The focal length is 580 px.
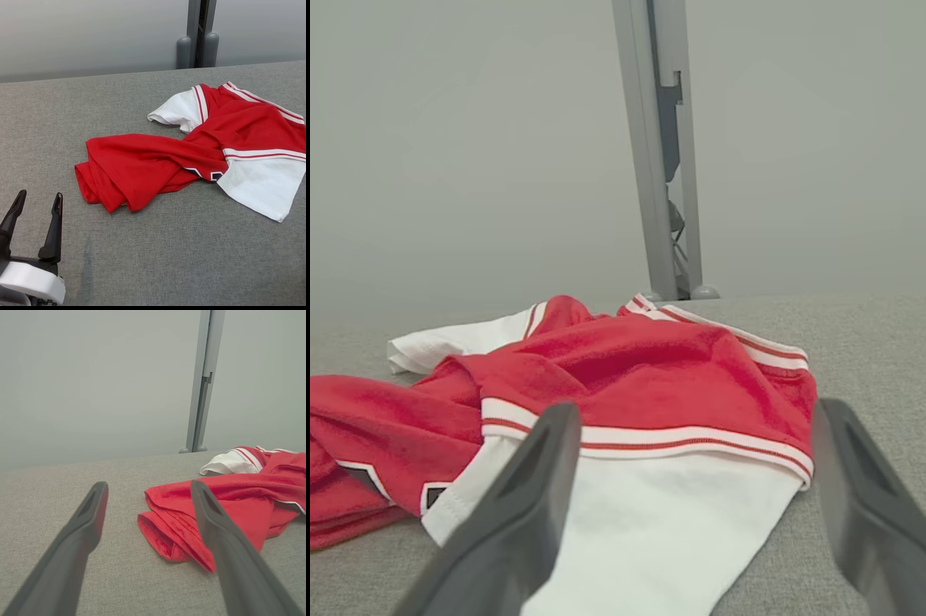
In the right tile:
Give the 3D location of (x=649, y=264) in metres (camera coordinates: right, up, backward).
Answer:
(0.041, 0.056, -0.762)

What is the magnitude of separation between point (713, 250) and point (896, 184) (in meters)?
0.234

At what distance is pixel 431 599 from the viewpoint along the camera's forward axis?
0.213 ft

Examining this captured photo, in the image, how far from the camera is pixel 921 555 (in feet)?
0.215

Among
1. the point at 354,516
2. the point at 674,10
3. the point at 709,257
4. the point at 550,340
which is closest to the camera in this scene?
the point at 354,516

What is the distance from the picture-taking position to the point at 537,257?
0.771 meters

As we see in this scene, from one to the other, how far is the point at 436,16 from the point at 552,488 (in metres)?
0.689

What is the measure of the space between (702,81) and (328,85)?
41.8 cm

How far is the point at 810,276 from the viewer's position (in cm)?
73.9

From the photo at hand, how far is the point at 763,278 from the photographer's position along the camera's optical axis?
2.468 feet

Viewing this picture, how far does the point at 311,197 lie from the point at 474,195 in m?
0.202

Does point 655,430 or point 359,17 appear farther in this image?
point 359,17

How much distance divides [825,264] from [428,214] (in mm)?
506

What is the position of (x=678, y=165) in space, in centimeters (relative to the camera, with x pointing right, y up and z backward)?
(7.3, 17.2, -70.9)

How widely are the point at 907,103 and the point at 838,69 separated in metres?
0.088

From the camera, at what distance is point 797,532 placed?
0.230 metres

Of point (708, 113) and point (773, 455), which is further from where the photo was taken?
point (708, 113)

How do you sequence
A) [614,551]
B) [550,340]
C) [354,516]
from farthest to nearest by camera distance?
[550,340] → [354,516] → [614,551]

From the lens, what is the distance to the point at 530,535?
0.254ft

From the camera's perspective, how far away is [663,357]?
31.9 centimetres

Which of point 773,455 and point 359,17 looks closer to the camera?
point 773,455

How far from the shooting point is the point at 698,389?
29.5 centimetres

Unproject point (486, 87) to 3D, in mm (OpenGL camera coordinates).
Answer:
(-144, 243, -687)
